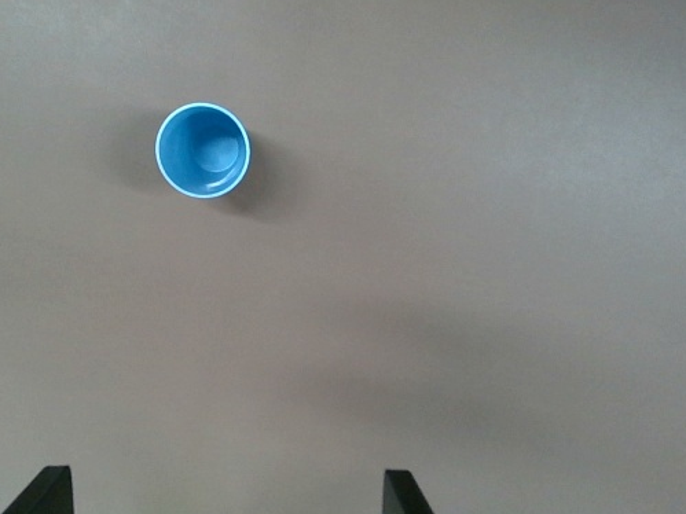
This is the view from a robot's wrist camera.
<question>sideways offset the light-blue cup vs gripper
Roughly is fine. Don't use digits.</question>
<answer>left five centimetres</answer>
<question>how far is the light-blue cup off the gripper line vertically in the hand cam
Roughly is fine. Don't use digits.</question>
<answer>up sixteen centimetres</answer>
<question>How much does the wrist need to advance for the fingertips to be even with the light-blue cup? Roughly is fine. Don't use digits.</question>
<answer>forty centimetres</answer>
